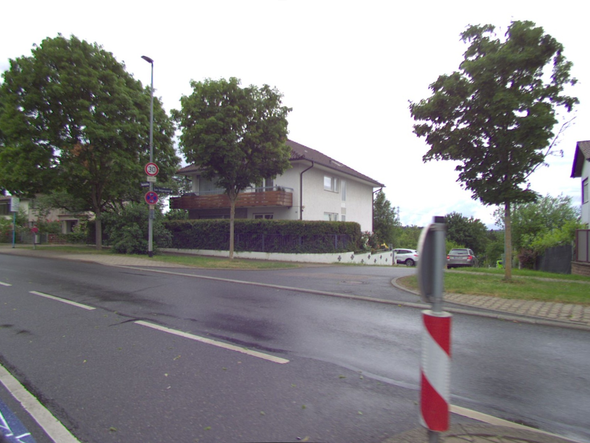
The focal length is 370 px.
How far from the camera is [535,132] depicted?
8708mm

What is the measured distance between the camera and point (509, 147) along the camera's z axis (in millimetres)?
9955

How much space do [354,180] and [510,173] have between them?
888 inches

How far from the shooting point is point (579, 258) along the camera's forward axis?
15194mm

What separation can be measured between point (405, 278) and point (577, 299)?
502 centimetres

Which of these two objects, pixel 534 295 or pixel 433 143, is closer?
pixel 534 295

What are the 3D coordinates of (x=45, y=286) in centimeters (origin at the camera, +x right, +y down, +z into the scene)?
(-630, 159, 910)

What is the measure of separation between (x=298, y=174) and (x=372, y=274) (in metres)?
12.9

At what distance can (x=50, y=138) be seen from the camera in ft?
59.6

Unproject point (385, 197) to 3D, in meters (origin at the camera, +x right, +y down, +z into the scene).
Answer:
(10.74, -2.83, 44.39)

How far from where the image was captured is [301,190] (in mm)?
25093

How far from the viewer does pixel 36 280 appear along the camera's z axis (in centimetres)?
1015

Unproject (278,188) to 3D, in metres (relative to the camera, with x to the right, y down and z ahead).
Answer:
(-1.10, -2.08, 23.55)

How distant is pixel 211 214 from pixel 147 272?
16.9 m

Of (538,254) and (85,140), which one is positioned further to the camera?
(538,254)

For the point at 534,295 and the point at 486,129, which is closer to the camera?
the point at 534,295

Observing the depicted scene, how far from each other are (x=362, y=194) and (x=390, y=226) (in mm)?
10592

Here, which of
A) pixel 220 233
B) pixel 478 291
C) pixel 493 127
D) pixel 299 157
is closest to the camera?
pixel 478 291

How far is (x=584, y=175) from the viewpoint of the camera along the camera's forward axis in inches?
1019

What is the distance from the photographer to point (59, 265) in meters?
14.1

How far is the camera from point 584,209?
26.2 m

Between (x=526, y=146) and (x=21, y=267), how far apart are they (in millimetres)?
17263

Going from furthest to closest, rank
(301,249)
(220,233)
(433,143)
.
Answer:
(220,233), (301,249), (433,143)
